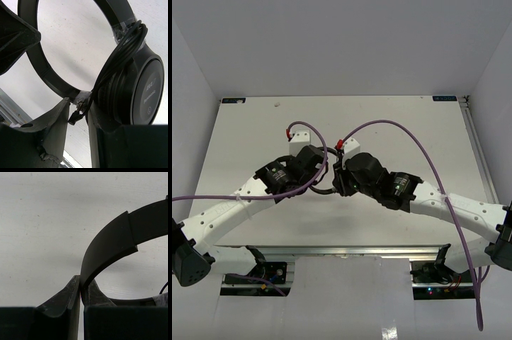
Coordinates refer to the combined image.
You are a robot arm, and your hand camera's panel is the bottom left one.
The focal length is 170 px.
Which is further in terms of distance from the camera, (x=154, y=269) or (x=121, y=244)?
(x=154, y=269)

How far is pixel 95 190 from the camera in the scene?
0.331 meters

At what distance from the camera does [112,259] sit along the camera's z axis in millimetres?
88

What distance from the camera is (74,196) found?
0.333 m

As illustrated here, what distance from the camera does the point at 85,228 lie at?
33.2 centimetres

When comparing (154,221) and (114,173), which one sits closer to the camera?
(154,221)

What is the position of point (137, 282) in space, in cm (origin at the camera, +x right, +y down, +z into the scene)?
(10.8, 5.3, 33.0)

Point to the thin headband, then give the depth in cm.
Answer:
[127,230], 8.8 cm

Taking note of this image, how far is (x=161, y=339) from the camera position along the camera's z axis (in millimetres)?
29

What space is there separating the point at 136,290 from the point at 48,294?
17.7 cm

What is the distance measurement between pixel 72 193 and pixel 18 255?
0.163 m

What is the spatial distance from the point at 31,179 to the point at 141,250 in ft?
0.851

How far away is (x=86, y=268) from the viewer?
0.357ft

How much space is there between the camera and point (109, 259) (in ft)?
0.289

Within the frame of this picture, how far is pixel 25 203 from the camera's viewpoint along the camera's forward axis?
33.6cm

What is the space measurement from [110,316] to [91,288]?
7.6cm

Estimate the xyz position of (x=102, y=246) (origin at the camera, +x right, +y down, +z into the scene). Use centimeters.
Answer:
(1.1, -0.5, 9.7)
